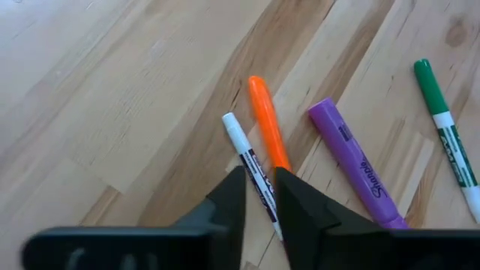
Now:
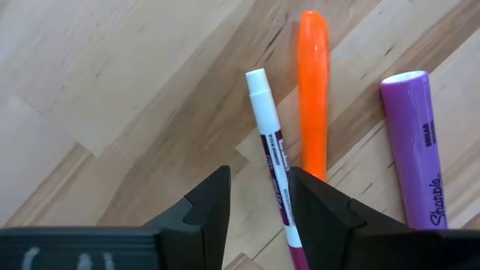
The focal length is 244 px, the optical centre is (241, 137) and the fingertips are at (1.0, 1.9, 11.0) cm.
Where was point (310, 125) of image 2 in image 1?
[271, 141]
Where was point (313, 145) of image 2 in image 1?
[276, 153]
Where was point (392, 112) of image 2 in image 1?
[320, 125]
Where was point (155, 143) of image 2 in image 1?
[166, 175]
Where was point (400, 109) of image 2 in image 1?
[323, 121]
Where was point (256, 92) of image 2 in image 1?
[230, 127]
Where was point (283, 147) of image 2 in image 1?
[257, 161]
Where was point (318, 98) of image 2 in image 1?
[272, 124]
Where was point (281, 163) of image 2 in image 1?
[258, 171]
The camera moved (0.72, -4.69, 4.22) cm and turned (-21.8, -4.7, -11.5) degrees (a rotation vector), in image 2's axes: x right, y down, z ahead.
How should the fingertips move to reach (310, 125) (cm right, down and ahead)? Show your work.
Same point in image 1: (271, 141)
Lens distortion: small
With the camera's turn undone = (271, 141) rotated by (21.8, 4.7, 11.5) degrees = (303, 53)
Disparity in y = 53 - 125 = -72 px
Pixels from centre = 53 - 137 = -84 px
Depth = (focal length * move down - pixels from centre * move ahead) / disparity = (244 * (-4.69) - (-84) * 4.22) / (-72) = (-1144.36 - (-354.48)) / (-72) = -789.88 / (-72) = 11.0 cm
Right of the camera = (x - centre x) * depth / focal length = (310 - 241) * 11.0 / 244 = 3.1 cm
Down from the camera = (y - centre y) * depth / focal length = (125 - 137) * 11.0 / 244 = -0.5 cm
Offset = (right, down, depth) - fingertips = (3.1, -0.5, 11.0) - (1.0, 1.9, 11.0) = (2.1, -2.4, 0.0) cm
Between the fingers? no
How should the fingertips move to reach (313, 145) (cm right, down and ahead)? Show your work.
Same point in image 1: (276, 153)
Lens distortion: small
With the camera's turn undone = (276, 153) rotated by (21.8, 4.7, 11.5) degrees = (304, 67)
Disparity in y = 67 - 145 = -78 px
Pixels from centre = 67 - 137 = -70 px
Depth = (focal length * move down - pixels from centre * move ahead) / disparity = (244 * (-4.69) - (-70) * 4.22) / (-78) = (-1144.36 - (-295.4)) / (-78) = -848.96 / (-78) = 10.9 cm
Right of the camera = (x - centre x) * depth / focal length = (313 - 241) * 10.9 / 244 = 3.2 cm
Down from the camera = (y - centre y) * depth / focal length = (145 - 137) * 10.9 / 244 = 0.4 cm
Offset = (right, down, depth) - fingertips = (3.2, 0.4, 10.9) - (1.0, 1.9, 11.0) = (2.2, -1.5, -0.1) cm
Between the fingers? maybe
